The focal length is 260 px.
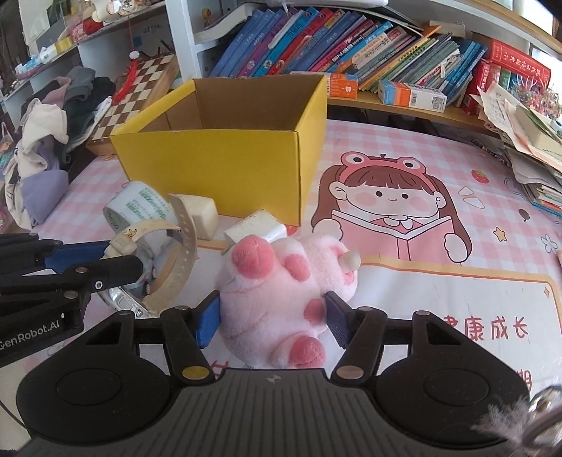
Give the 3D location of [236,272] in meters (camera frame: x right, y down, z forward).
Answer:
(-0.017, 0.019, 0.127)

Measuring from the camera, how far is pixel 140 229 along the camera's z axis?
16.7 centimetres

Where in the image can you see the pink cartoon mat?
[421, 246]

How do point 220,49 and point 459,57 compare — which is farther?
point 220,49

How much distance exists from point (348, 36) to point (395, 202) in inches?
15.01

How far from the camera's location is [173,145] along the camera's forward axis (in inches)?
9.73

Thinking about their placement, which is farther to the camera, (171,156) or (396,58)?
(396,58)

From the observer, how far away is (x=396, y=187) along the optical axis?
1.095 feet

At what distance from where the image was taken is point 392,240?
0.899 feet

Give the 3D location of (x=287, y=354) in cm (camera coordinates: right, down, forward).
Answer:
(0.8, 5.6, 11.4)

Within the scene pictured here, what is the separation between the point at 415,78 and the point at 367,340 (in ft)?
1.94

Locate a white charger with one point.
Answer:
(256, 228)

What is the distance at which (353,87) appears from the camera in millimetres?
453

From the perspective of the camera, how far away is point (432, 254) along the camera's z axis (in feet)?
0.84

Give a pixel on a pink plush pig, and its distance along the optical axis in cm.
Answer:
[284, 292], 12.6 cm

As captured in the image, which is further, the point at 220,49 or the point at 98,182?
the point at 220,49

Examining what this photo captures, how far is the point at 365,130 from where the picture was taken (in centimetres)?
45.1

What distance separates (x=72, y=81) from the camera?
0.45 metres

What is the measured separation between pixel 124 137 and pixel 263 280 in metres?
0.26

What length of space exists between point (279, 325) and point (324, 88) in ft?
1.16
